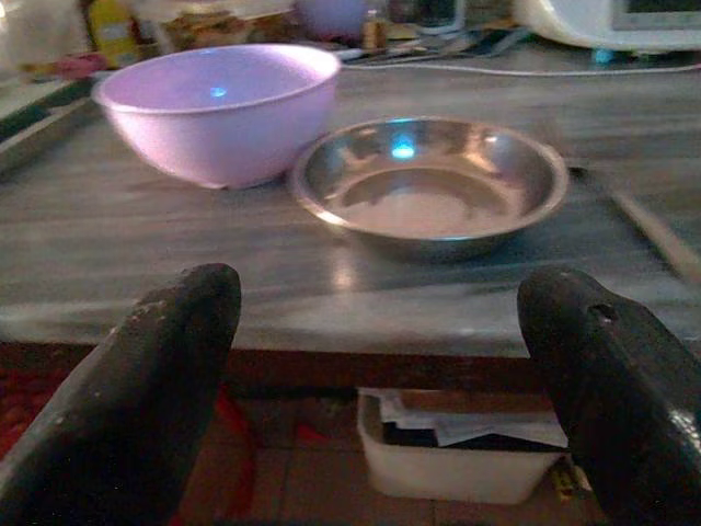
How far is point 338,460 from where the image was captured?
84.7 centimetres

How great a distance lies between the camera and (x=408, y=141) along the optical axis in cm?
28.6

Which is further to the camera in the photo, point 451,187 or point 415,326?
point 451,187

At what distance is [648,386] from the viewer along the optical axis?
0.06 metres

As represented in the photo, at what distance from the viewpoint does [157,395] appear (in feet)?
0.20

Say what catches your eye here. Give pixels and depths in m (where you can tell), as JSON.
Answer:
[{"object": "dish", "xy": [431, 186], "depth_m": 0.272}, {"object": "purple bowl", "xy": [219, 109]}]

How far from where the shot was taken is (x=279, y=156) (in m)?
0.26

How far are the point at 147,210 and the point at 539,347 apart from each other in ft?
0.82

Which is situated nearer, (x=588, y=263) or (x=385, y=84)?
(x=588, y=263)

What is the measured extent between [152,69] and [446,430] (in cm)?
56.8

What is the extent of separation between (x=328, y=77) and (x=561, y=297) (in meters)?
0.20

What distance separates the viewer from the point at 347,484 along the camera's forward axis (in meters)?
0.82

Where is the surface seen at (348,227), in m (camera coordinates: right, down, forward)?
(-0.005, -0.015, 0.204)

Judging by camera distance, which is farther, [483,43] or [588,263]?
[483,43]

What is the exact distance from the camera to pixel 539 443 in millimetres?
651

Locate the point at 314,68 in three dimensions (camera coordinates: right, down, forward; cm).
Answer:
(-3.0, -13.2, 30.4)

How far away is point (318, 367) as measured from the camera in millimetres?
202

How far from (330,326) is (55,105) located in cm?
37.9
